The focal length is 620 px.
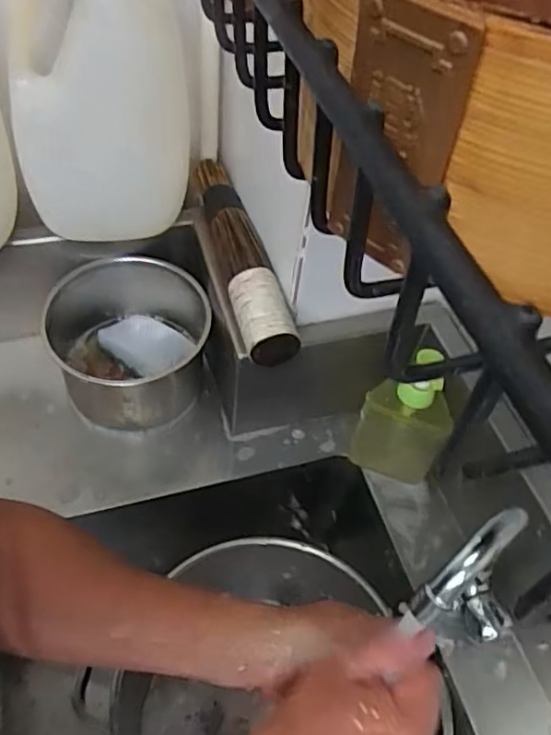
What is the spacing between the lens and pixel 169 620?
0.427 metres

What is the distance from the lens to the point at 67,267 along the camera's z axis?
71.0 cm

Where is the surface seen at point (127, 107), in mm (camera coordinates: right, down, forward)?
(-144, -252, 596)

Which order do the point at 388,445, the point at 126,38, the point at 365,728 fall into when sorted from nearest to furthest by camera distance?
1. the point at 365,728
2. the point at 126,38
3. the point at 388,445

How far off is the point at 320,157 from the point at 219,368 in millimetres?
690

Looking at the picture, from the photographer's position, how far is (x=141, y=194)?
2.118 ft

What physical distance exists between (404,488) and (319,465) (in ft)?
0.321

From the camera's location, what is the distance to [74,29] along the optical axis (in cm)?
55.9

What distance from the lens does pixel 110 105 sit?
0.595 m

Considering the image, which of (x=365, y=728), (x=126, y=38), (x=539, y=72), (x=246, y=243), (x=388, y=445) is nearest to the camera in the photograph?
(x=539, y=72)

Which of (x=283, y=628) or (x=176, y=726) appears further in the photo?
(x=176, y=726)

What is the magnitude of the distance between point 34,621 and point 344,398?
0.423m

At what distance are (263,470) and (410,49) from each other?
2.018ft

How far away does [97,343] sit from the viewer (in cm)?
74.6

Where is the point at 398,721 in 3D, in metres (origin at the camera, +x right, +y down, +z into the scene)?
(0.075, 0.216, 0.387)

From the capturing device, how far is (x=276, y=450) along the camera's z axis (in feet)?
2.342

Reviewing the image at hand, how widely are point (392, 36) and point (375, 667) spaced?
0.383 meters

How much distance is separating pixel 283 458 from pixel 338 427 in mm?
76

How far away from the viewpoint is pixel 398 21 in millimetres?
110

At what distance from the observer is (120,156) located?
0.623 m

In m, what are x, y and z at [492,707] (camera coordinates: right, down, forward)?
(0.198, 0.309, 0.576)

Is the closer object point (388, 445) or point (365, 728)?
point (365, 728)

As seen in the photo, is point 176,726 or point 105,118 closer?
point 105,118
